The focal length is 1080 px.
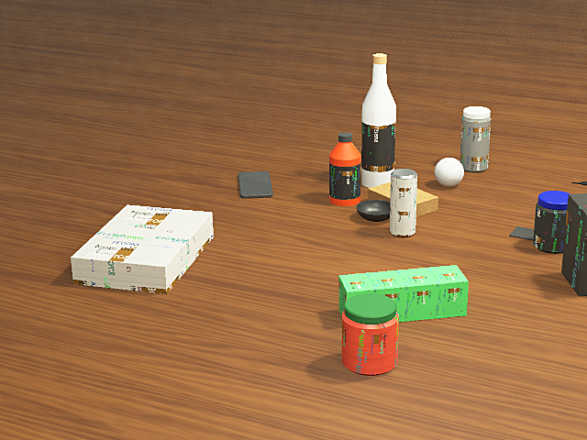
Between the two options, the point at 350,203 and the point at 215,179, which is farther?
the point at 215,179

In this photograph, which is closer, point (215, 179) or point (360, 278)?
point (360, 278)

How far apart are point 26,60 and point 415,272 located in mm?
2136

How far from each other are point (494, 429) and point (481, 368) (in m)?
0.171

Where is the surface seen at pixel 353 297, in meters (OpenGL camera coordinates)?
(0.096, -0.124, -1.729)

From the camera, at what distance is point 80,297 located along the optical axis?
1.981 m

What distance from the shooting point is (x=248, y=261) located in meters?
2.114

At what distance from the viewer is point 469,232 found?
2.232m

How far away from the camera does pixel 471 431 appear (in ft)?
5.131

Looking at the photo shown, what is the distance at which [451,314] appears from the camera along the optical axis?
1886 mm

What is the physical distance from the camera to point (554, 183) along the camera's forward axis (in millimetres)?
2484

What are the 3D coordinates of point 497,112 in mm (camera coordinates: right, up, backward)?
(566, 299, -3003)

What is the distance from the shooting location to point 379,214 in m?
2.259

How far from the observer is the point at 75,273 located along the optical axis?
2021 millimetres

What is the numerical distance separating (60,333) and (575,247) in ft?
3.041

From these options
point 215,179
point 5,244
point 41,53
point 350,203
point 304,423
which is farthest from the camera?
point 41,53

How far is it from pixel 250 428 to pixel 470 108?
3.976ft
